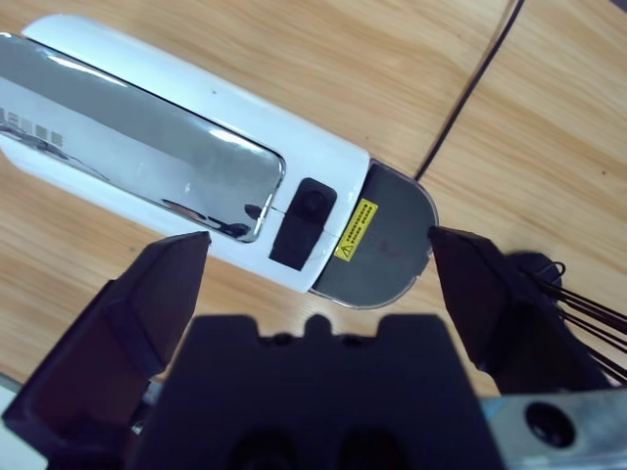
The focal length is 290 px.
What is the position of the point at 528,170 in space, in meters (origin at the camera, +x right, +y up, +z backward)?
(0.256, 0.096, -0.357)

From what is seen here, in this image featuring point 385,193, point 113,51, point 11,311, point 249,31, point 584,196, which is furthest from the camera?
point 11,311

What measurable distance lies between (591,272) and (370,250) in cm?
37.7

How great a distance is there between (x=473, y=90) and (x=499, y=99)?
3.3 cm

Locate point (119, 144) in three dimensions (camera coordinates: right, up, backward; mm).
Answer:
(-99, 51, -142)

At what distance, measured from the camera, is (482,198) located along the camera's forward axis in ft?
1.196

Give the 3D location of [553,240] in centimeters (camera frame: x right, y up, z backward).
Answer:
(30.3, 1.0, -37.7)

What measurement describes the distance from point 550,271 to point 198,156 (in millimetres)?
434

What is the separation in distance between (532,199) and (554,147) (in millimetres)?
66

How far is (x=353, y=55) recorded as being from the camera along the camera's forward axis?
329mm

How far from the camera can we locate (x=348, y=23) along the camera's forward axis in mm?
322

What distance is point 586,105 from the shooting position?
0.339m

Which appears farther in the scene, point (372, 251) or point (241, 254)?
point (372, 251)

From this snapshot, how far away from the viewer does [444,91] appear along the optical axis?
337 millimetres

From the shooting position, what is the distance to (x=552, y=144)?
0.350 m

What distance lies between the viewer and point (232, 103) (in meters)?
0.148

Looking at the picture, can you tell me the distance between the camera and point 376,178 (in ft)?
0.641

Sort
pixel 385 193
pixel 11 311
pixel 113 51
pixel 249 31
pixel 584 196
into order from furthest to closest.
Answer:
pixel 11 311 > pixel 584 196 > pixel 249 31 > pixel 385 193 > pixel 113 51

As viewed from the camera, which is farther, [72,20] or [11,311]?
[11,311]

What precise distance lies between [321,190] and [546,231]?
1.214 ft

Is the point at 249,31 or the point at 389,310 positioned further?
the point at 389,310

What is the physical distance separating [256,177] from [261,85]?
248mm

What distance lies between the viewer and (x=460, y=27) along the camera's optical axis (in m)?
0.322
